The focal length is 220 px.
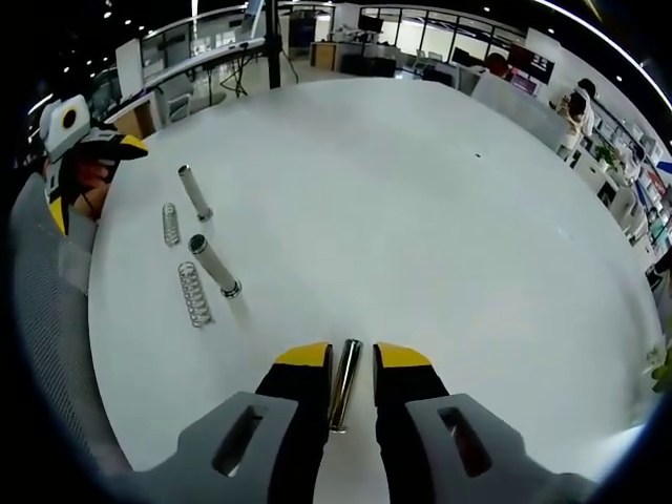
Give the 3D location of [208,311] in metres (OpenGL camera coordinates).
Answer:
(-0.100, -0.047, -0.135)

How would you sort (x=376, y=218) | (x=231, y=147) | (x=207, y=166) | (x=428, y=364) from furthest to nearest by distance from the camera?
(x=231, y=147) > (x=207, y=166) > (x=376, y=218) > (x=428, y=364)

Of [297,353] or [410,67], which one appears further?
[410,67]

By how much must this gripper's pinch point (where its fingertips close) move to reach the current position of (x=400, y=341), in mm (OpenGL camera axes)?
(33, -2, -12)

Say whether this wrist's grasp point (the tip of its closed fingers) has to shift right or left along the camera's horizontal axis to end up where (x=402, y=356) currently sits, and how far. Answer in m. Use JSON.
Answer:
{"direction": "right", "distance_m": 0.022}

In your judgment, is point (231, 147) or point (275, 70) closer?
point (231, 147)

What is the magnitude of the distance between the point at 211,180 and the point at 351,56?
5.197m

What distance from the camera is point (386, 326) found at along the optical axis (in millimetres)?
143

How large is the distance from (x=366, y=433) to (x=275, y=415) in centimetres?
8.6

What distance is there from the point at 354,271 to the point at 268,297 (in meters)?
0.066

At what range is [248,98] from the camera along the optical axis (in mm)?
422

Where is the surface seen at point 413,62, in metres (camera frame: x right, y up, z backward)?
(1.625, 4.474, -3.831)

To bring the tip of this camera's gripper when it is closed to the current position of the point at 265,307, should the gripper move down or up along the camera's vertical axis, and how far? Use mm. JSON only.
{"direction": "up", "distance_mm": 20}

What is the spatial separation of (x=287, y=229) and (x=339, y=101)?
364mm

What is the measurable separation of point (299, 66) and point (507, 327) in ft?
19.167

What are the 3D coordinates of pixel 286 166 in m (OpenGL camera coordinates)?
(-0.069, 0.094, -0.240)

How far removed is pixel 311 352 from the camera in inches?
3.61

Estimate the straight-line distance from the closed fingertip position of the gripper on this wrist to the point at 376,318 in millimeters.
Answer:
29

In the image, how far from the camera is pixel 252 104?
38.7 centimetres

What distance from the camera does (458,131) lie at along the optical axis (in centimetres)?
36.9

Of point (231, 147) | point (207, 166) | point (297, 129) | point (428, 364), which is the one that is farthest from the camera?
point (297, 129)

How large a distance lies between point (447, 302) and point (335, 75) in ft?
15.919

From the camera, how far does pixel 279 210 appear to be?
0.198m

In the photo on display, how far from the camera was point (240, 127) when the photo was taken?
1.015 feet

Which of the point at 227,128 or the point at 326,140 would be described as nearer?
the point at 326,140

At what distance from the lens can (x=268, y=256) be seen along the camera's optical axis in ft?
0.552

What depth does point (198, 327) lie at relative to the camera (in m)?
0.128
